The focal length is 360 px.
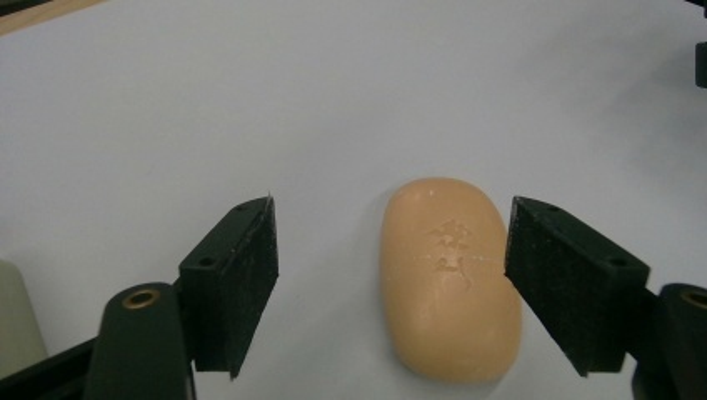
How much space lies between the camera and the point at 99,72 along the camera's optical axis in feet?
0.81

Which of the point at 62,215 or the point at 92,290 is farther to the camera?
the point at 62,215

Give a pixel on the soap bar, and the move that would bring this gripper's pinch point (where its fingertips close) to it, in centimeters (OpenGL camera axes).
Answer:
[451, 279], offset (2.8, -2.3, -2.6)

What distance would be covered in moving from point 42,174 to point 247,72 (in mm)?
134

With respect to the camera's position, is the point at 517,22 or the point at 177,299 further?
the point at 517,22

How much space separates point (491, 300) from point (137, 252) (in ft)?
0.53

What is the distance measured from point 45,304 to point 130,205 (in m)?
0.06

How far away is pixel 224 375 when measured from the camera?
14.4 centimetres

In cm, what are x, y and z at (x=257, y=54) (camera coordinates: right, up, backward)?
(-6.9, 10.6, -26.0)

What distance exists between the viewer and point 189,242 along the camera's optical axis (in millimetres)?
177

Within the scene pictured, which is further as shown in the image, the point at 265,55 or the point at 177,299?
the point at 265,55

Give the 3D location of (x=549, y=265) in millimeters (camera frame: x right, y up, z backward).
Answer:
(45, -15, -82)

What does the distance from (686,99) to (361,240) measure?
0.779 ft

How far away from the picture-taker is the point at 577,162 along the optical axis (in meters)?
0.21

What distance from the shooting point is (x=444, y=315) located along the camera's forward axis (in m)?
0.13

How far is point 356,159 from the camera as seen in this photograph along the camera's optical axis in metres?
0.21

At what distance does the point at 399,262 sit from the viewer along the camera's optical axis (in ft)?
0.49

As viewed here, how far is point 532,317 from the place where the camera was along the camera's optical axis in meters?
0.16
